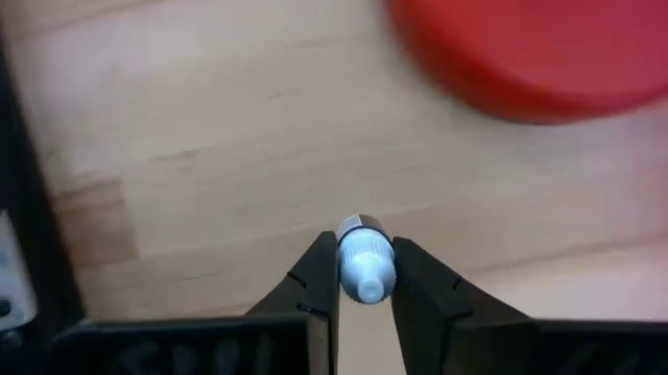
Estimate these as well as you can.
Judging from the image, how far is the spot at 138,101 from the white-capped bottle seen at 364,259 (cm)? 13.8 cm
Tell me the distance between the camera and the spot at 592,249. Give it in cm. 14.6 cm
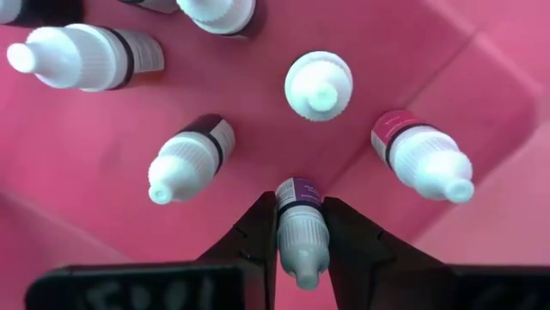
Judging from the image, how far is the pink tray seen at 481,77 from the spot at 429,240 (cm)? 7.0 cm
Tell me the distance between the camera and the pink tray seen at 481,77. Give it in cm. 9.8 cm
